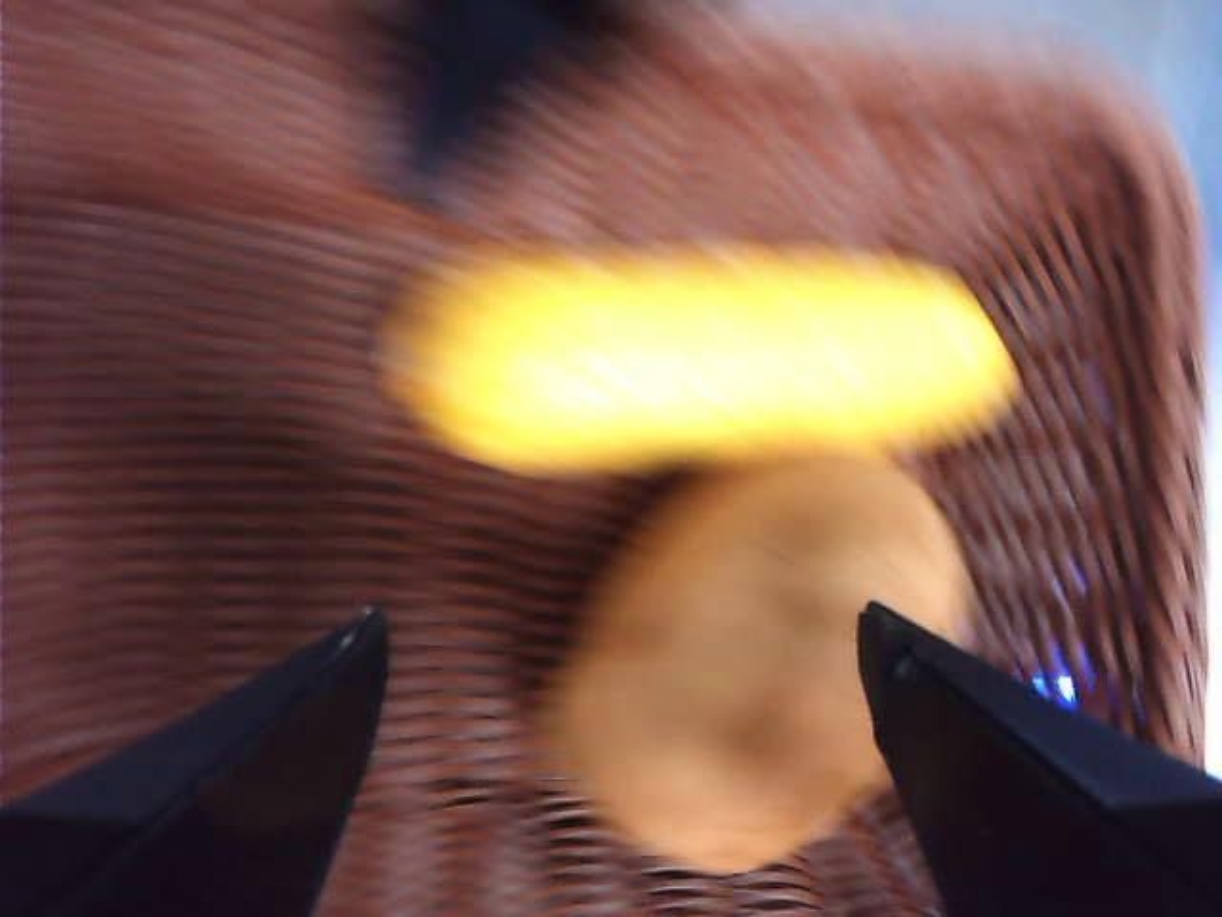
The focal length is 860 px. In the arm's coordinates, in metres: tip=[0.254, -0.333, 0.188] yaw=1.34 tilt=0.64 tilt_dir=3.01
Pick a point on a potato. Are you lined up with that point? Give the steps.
Potato: at (755, 660)
Going straight down, the gripper lands at: (641, 650)
Error right in the image ≈ 0.022 m
Error up in the image ≈ -0.002 m
Image right, in the arm's axes = (cos(yaw), sin(yaw)) = (cos(1.34), sin(1.34)) = (0.229, 0.973)
Image up, in the arm's axes = (-sin(yaw), cos(yaw)) = (-0.973, 0.229)
Move = error right * image right + error up * image up = 0.022 * (0.229, 0.973) + (-0.002) * (-0.973, 0.229) = (0.007, 0.021) m
Target = tip + move = (0.254, -0.333) + (0.007, 0.021) = (0.261, -0.312) m
Length of the move = sqrt(0.007^2 + 0.021^2) = 0.022 m
Lined up (within 0.02 m)? 0.022 >= 0.02, so no
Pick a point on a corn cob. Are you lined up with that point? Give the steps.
Corn cob: at (695, 362)
Going straight down, the gripper lands at: (641, 650)
Error right in the image ≈ 0.012 m
Error up in the image ≈ 0.054 m
Image right, in the arm's axes = (cos(yaw), sin(yaw)) = (cos(1.34), sin(1.34)) = (0.229, 0.973)
Image up, in the arm's axes = (-sin(yaw), cos(yaw)) = (-0.973, 0.229)
Move = error right * image right + error up * image up = 0.012 * (0.229, 0.973) + 0.054 * (-0.973, 0.229) = (-0.050, 0.024) m
Target = tip + move = (0.254, -0.333) + (-0.050, 0.024) = (0.204, -0.309) m
Length of the move = sqrt((-0.050)^2 + 0.024^2) = 0.055 m
Lined up (within 0.02 m)? 0.055 >= 0.02, so no
